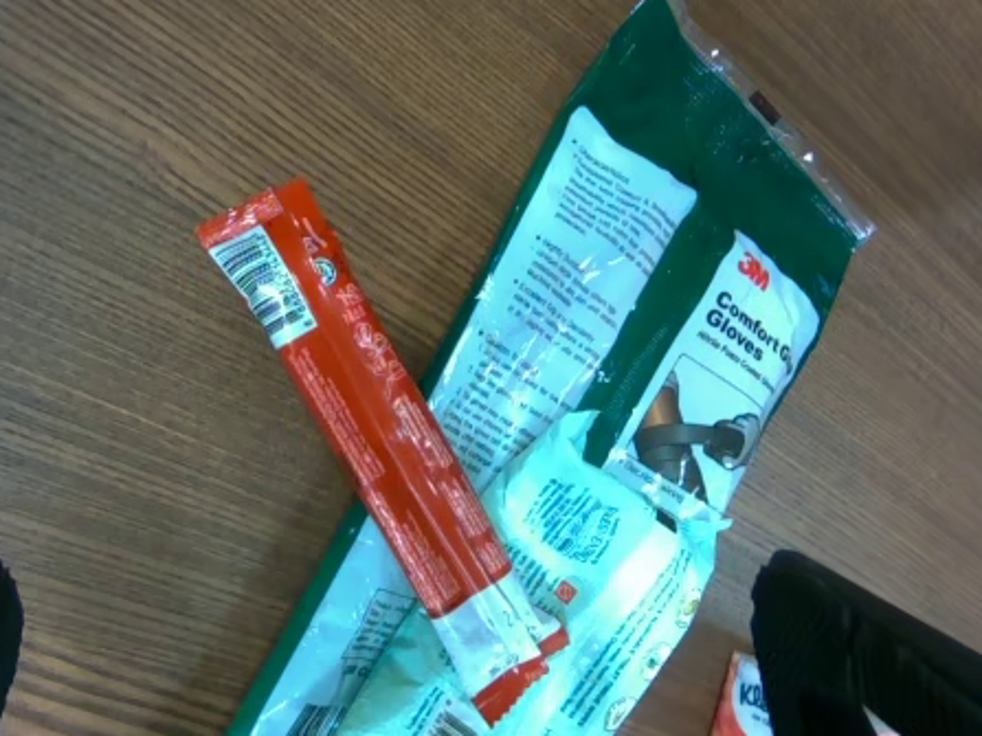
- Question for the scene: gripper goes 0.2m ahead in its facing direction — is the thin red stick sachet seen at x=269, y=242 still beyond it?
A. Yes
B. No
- B.
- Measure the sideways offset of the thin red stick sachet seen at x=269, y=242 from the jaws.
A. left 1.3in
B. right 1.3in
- A.
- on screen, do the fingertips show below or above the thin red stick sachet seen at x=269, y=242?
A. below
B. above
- A.
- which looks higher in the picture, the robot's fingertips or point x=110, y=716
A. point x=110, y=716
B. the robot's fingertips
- B.
